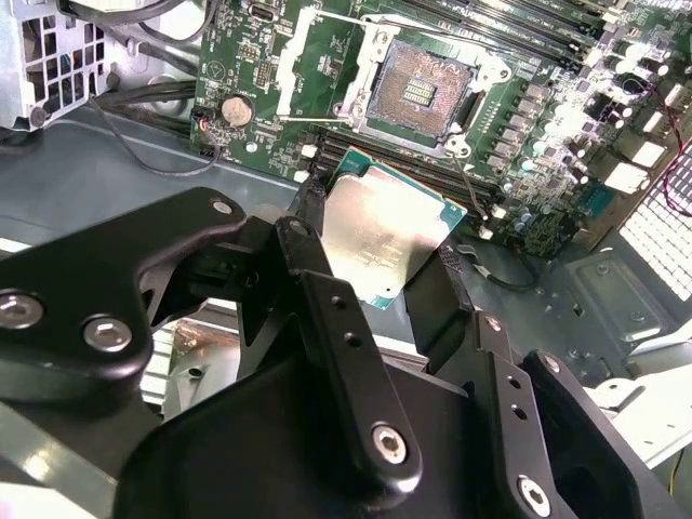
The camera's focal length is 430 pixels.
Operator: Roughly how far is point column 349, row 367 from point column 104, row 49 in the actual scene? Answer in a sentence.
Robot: The vector from point column 349, row 367 to point column 104, row 49 has a length of 30.4 cm.
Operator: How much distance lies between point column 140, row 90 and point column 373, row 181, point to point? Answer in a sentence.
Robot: The estimated distance from point column 373, row 181 to point column 140, row 90 is 23.3 cm.
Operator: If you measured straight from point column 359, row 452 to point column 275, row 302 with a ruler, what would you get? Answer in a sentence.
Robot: The distance separating point column 359, row 452 and point column 275, row 302 is roughly 4.9 cm.
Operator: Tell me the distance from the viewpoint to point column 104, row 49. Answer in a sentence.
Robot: Relative to the camera, point column 104, row 49 sits at a depth of 28.0 cm.
